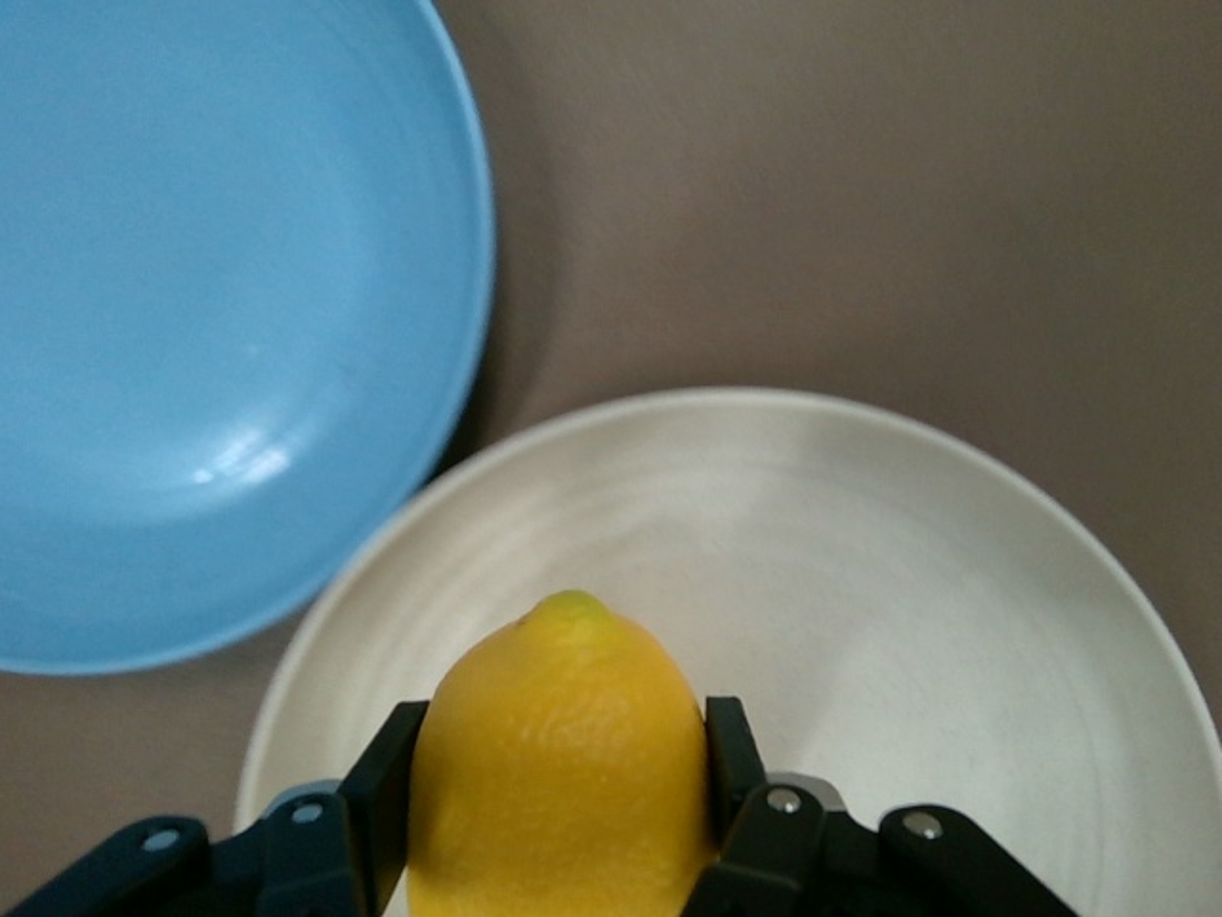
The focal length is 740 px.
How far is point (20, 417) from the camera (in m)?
0.180
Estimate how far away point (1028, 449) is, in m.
0.189
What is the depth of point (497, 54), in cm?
18.4
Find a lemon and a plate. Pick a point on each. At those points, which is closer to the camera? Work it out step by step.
Lemon: at (562, 759), depth ≈ 12.1 cm
Plate: at (249, 190), depth ≈ 18.1 cm
Compare the depths: 12.1 < 18.1
Closer: lemon
